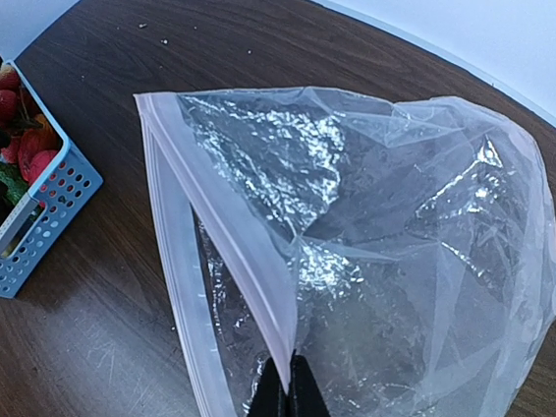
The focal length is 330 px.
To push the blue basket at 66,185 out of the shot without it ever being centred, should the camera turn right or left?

right

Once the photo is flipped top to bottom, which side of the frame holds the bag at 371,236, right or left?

right

